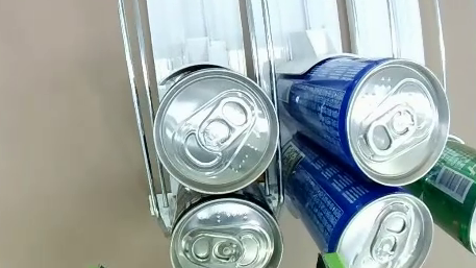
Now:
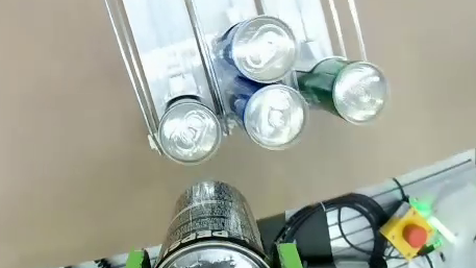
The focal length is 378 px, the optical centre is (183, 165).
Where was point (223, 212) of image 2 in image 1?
moved
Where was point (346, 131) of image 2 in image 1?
hidden
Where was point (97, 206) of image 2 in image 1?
out of view
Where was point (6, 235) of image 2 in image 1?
out of view
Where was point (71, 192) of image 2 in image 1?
[30, 250]
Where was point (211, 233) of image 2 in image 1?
moved
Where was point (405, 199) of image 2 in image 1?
out of view
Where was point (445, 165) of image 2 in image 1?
out of view
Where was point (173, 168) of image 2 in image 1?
hidden
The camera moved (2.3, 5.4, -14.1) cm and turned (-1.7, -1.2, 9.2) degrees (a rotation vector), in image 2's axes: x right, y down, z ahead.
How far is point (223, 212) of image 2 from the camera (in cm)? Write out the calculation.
In image 1: it moved, so can't triangulate
Estimated depth ≈ 16.6 cm
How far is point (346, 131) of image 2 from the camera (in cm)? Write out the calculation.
In image 1: hidden, so can't triangulate
Estimated depth ≈ 43.9 cm
